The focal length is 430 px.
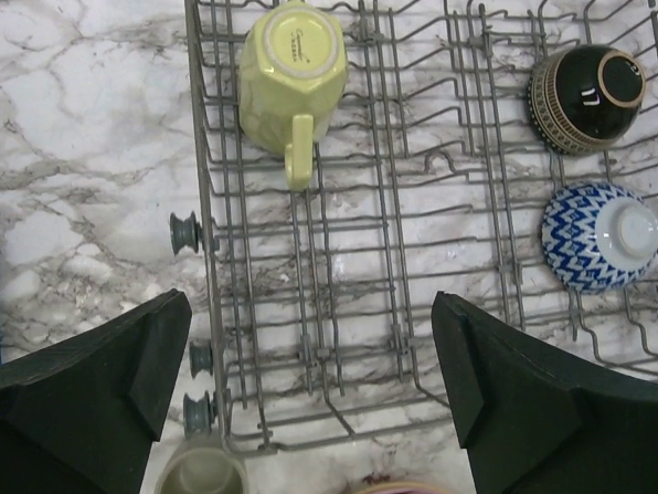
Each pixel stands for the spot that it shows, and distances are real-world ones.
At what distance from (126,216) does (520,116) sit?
396mm

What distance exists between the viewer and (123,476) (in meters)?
0.103

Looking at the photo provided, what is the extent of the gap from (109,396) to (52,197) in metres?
0.323

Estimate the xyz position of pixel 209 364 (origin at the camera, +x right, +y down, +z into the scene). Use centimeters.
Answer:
(-9.2, 9.0, 33.2)

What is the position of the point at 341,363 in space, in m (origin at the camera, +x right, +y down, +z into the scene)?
(0.011, 0.104, 0.389)

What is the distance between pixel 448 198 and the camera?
0.424 meters

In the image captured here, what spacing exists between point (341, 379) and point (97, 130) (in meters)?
0.301

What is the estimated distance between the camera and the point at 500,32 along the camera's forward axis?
44.8 cm

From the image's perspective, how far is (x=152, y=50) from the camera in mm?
382

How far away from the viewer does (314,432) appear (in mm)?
381

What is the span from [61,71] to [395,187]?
1.014ft

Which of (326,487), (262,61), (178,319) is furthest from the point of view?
(326,487)

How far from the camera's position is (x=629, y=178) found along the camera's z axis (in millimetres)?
472

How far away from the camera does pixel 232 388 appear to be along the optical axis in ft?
1.214

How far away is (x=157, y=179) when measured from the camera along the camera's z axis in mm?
373

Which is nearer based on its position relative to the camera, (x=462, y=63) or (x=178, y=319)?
(x=178, y=319)

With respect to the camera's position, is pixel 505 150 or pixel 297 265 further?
pixel 505 150

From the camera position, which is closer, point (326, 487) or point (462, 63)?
point (326, 487)

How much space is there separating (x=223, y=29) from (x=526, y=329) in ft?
1.339

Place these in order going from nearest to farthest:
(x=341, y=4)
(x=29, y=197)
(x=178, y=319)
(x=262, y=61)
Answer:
1. (x=178, y=319)
2. (x=262, y=61)
3. (x=29, y=197)
4. (x=341, y=4)

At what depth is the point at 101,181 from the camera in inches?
14.32

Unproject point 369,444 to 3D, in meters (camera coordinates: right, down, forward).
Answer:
(0.037, 0.179, 0.390)

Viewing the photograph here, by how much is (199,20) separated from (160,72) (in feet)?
0.187
